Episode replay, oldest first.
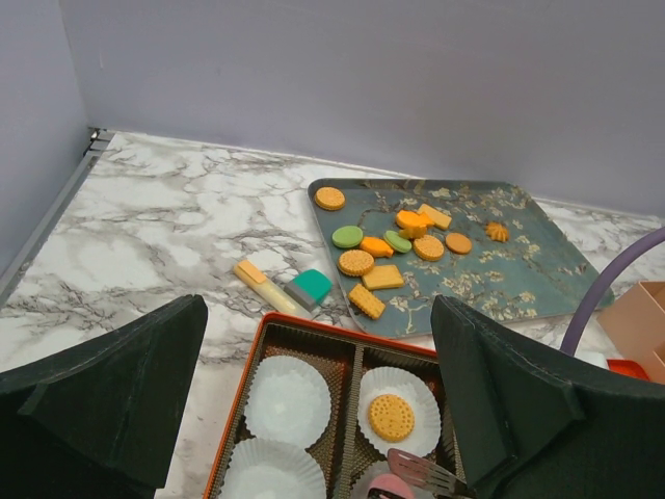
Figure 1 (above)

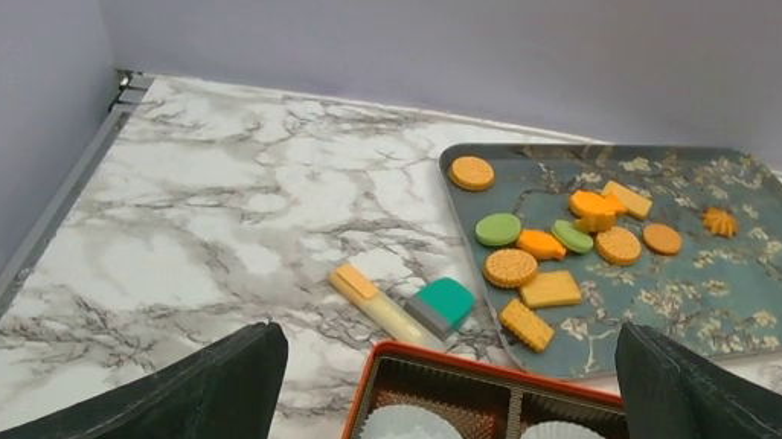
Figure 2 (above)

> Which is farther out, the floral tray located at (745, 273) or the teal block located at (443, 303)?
floral tray
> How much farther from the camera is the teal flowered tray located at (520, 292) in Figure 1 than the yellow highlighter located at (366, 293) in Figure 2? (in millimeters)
106
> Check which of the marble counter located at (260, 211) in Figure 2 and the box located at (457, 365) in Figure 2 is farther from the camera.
marble counter
